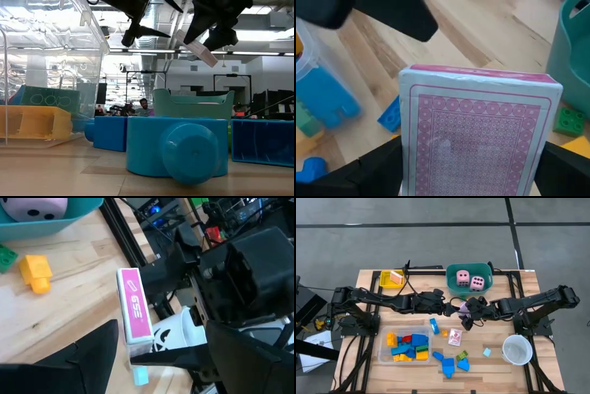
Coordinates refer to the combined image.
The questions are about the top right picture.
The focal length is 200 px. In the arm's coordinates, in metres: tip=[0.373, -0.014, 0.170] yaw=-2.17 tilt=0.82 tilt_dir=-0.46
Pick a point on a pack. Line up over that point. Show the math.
Pack: pixel (477, 145)
Where the gripper would land: (468, 143)
Offset right in the image ≈ 0.005 m
Offset up in the image ≈ -0.007 m
Image right, in the arm's axes = (cos(yaw), sin(yaw)) = (cos(-2.17), sin(-2.17)) = (-0.564, -0.826)
Image up, in the arm's axes = (-sin(yaw), cos(yaw)) = (0.826, -0.564)
Move = offset right × image right + offset up × image up = 0.005 × (-0.564, -0.826) + (-0.007) × (0.826, -0.564) = (-0.009, 0.000) m
Target = tip + move = (0.373, -0.014) + (-0.009, 0.000) = (0.364, -0.014) m
Distance to move = √((-0.009)² + 0.000²) = 0.009 m
Lined up to begin with (within 0.02 m)? 0.009 < 0.02, so yes
